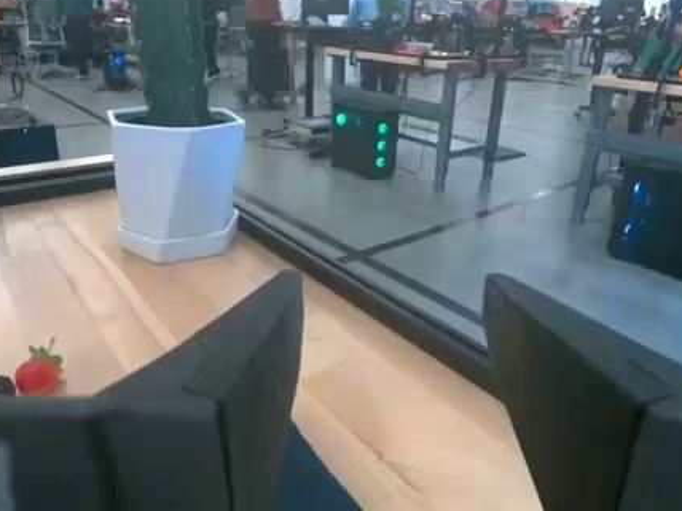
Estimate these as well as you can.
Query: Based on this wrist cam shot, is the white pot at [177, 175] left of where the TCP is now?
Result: yes
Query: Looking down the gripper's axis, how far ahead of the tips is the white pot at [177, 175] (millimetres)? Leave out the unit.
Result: 393
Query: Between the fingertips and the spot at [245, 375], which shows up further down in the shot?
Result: the spot at [245, 375]
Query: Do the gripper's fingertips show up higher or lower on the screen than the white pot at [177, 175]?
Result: lower
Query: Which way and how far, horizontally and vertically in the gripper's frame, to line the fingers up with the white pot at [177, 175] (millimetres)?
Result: left: 174, down: 77
